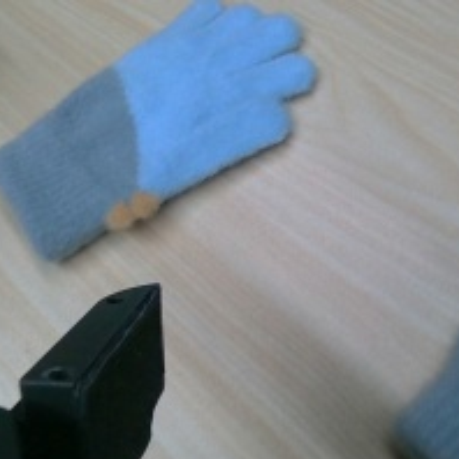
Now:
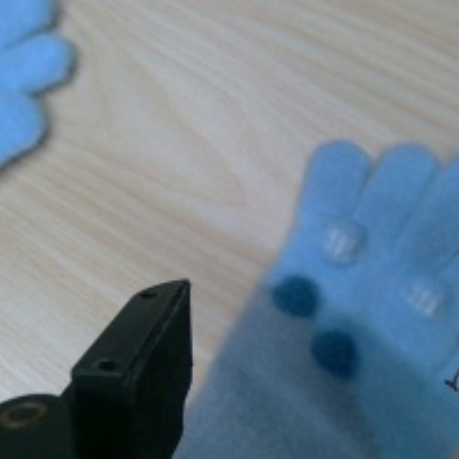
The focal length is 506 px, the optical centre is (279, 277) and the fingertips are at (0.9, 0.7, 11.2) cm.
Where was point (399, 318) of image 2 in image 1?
out of view
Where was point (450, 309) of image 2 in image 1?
out of view
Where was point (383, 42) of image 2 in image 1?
out of view
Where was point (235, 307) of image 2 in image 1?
out of view
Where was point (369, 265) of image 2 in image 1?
out of view
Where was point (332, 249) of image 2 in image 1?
out of view
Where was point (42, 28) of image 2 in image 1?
[290, 50]
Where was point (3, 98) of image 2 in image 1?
[257, 101]
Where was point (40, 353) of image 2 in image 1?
[274, 319]
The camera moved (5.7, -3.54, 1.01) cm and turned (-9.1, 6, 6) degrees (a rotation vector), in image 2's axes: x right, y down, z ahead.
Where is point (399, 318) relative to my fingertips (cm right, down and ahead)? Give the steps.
In image 1: out of view, so can't triangulate
Depth ~ 14.1 cm
Right of the camera = (x - centre x) * depth / focal length = (399 - 279) * 14.1 / 506 = 3.3 cm
Down from the camera = (y - centre y) * depth / focal length = (318 - 277) * 14.1 / 506 = 1.1 cm
From the fingertips = (right, down, depth) - fingertips = (3.3, 1.1, 14.1) - (0.9, 0.7, 11.2) = (2.4, 0.4, 2.9) cm
Would the fingertips close on that exact spot? no
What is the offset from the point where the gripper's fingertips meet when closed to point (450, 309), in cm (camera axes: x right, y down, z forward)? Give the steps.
In image 1: out of view, so can't triangulate
Depth ~ 14.2 cm
Right of the camera = (x - centre x) * depth / focal length = (450 - 279) * 14.2 / 506 = 4.8 cm
Down from the camera = (y - centre y) * depth / focal length = (309 - 277) * 14.2 / 506 = 0.9 cm
From the fingertips = (right, down, depth) - fingertips = (4.8, 0.9, 14.2) - (0.9, 0.7, 11.2) = (3.9, 0.2, 3.0) cm
Would the fingertips close on that exact spot? no
